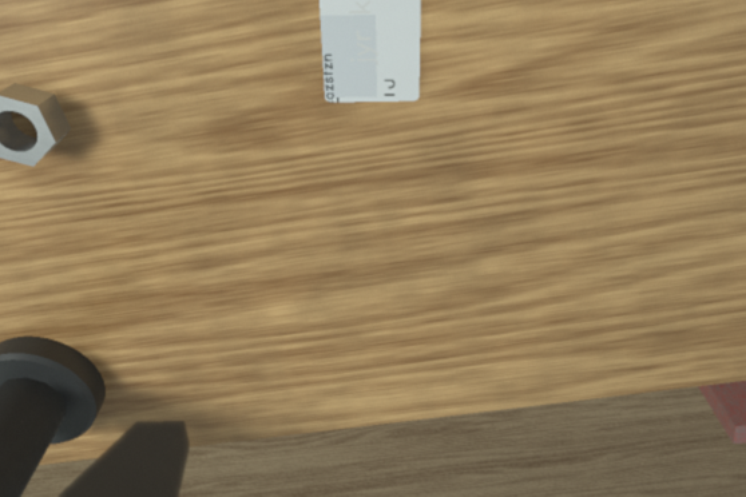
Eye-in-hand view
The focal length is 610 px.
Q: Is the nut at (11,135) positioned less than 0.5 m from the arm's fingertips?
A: yes
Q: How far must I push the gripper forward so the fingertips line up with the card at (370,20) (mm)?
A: 270 mm
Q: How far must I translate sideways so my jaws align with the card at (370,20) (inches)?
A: 0.6 in left
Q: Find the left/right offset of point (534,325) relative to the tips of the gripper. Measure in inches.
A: 3.9 in right
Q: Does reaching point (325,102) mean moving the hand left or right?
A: left
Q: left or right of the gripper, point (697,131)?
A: right
